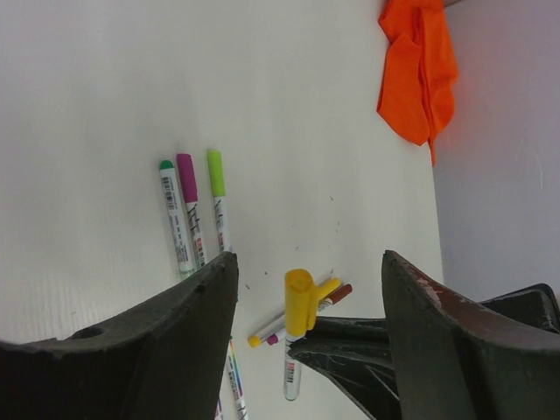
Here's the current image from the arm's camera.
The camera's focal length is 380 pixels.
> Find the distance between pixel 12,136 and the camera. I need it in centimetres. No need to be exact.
That's 25 cm.
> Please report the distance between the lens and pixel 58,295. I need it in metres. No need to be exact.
The camera is 0.27 m from pixel 58,295.
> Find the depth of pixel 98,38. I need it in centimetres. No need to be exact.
The depth is 29 cm.
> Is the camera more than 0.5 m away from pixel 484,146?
Yes.
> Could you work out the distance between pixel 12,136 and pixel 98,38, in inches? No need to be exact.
Somewhere around 4 in.
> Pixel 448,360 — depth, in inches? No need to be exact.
Close to 3 in.
